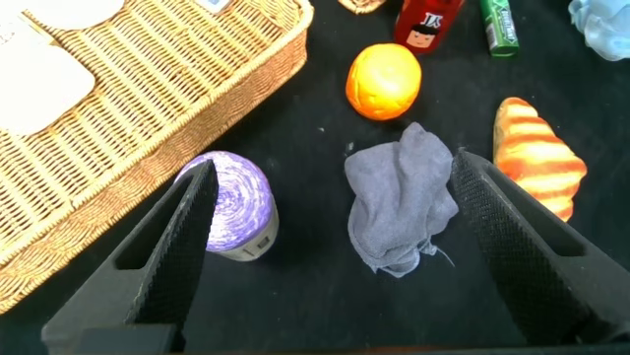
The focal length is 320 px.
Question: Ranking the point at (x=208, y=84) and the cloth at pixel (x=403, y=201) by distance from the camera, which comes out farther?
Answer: the point at (x=208, y=84)

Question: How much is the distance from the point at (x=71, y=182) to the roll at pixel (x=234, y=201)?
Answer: 20.7 cm

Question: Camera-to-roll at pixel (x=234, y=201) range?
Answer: 19.2 cm

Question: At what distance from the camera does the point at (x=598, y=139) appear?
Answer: 36.1 cm

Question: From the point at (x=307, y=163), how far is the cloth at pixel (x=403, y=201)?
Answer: 10.5 cm

